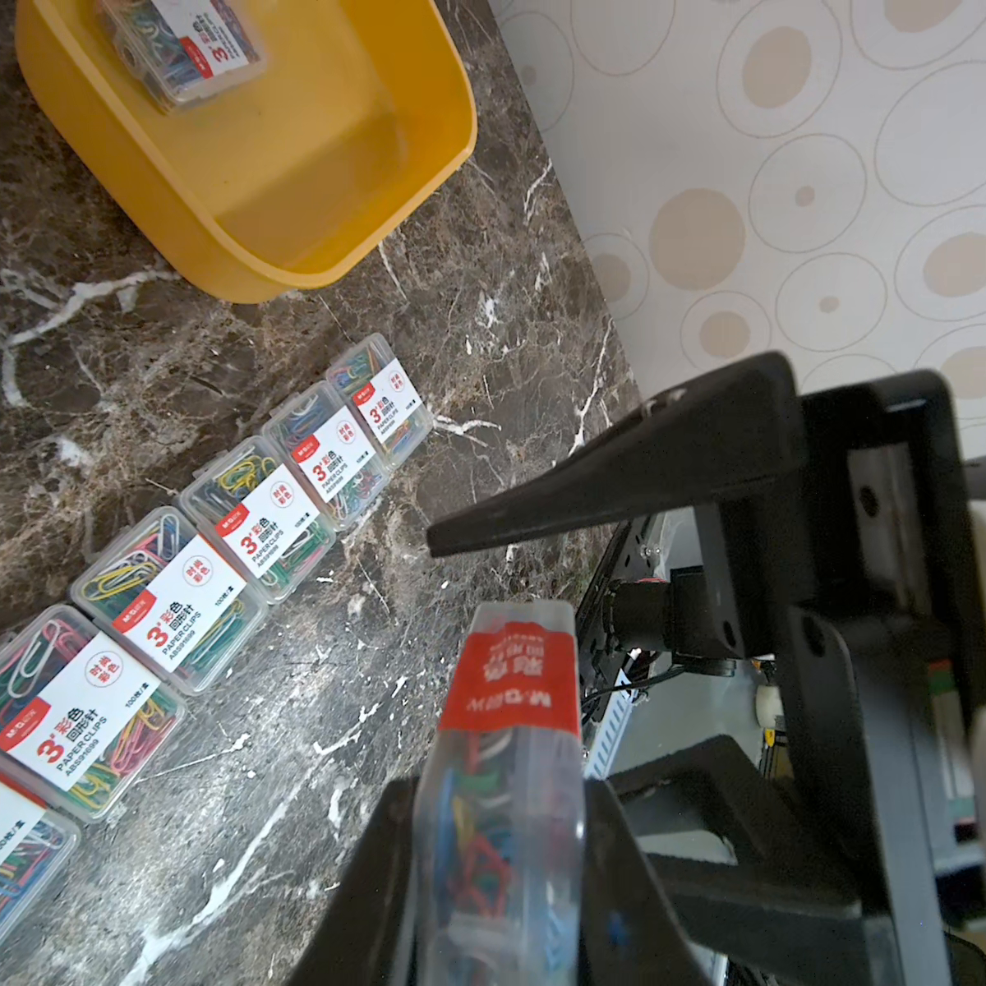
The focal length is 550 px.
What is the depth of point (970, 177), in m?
0.50
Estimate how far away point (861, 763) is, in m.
0.10
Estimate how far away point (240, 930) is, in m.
0.27
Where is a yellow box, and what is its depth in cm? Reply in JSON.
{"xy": [310, 172], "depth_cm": 34.5}
